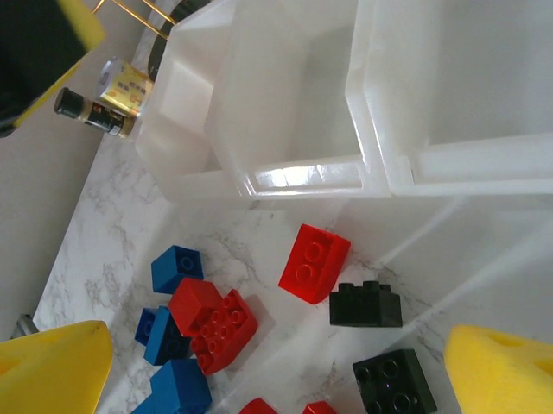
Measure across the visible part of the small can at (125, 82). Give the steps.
Physical size ~ 6.8 cm
Endpoints: (113, 107), (134, 68)
Apparent size = sqrt((134 - 113)**2 + (107 - 68)**2) = 44 px
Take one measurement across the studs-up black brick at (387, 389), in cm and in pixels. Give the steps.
Physical size ~ 3.4 cm
Endpoints: (362, 397), (424, 378)
Apparent size = sqrt((424 - 362)**2 + (397 - 378)**2) = 65 px
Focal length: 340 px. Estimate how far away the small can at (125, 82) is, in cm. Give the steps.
Depth = focal length * physical size / apparent size = 340 * 6.8 / 44 = 52.5 cm
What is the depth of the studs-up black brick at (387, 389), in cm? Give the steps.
Depth = focal length * physical size / apparent size = 340 * 3.4 / 65 = 17.8 cm
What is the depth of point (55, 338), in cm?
7.9
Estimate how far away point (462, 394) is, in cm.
8.7
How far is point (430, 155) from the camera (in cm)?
17.2
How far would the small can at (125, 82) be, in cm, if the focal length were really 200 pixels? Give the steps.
Depth = focal length * physical size / apparent size = 200 * 6.8 / 44 = 30.9 cm
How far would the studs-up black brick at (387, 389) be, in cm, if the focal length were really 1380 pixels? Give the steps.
Depth = focal length * physical size / apparent size = 1380 * 3.4 / 65 = 72.2 cm
